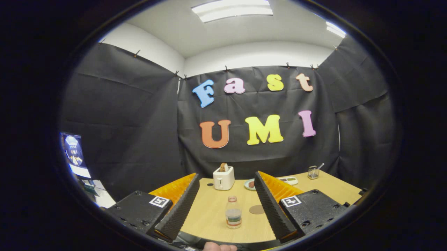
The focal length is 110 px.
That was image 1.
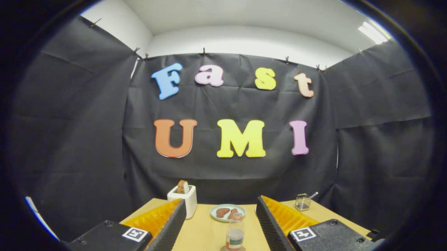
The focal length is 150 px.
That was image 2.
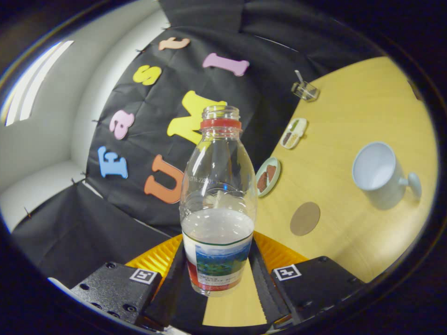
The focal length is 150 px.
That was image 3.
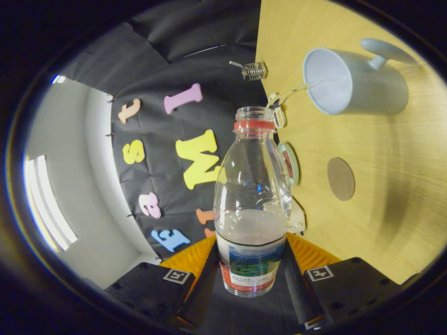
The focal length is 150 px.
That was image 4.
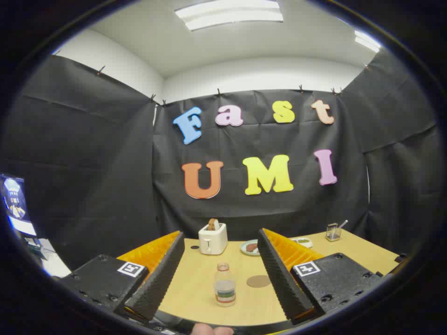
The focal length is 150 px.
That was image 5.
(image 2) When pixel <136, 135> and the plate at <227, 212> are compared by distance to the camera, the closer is the plate at <227, 212>.
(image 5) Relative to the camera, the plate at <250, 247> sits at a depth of 753 mm.
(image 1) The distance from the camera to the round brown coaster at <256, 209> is 427 mm.
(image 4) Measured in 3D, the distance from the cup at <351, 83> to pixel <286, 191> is 99 mm.
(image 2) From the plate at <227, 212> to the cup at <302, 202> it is 456 mm.
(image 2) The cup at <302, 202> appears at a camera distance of 654 mm.
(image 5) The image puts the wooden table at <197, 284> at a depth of 411 mm.
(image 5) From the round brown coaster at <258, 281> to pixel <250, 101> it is 1474 mm.
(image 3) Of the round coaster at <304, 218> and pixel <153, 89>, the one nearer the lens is the round coaster at <304, 218>.
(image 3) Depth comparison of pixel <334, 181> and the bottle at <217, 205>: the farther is pixel <334, 181>.
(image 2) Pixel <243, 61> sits 1252 mm from the camera.
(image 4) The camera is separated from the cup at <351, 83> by 57 mm.
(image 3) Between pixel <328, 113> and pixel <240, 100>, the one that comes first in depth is pixel <328, 113>.
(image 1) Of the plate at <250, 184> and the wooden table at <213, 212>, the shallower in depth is the wooden table.
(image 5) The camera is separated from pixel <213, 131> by 1238 mm.
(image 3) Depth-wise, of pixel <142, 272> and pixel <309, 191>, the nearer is pixel <142, 272>.
